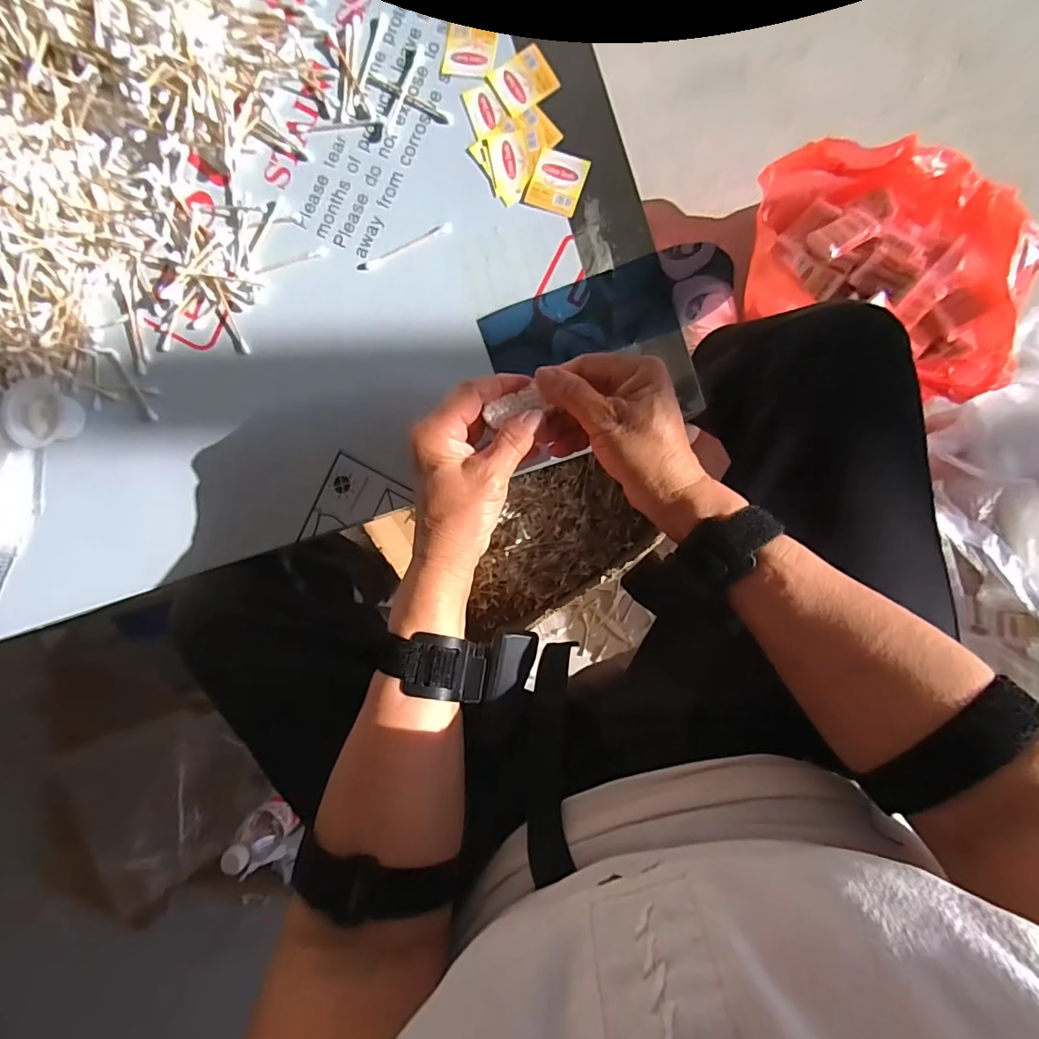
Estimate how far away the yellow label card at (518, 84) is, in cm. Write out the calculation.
Edges: (497, 99), (549, 65)
Actual size ≈ 4.8 cm
Size in pixels = √((549 − 497)² + (99 − 65)²) = 62 px
Focal length ≈ 510 px
Depth = focal length × actual size / size in pixels = 510 × 4.8 / 62 = 39.5 cm
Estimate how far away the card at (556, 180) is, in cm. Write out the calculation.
Edges: (564, 153), (545, 211)
Actual size ≈ 4.7 cm
Size in pixels = √((564 − 545)² + (211 − 153)²) = 61 px
Depth = focal length × actual size / size in pixels = 510 × 4.7 / 61 = 39.3 cm
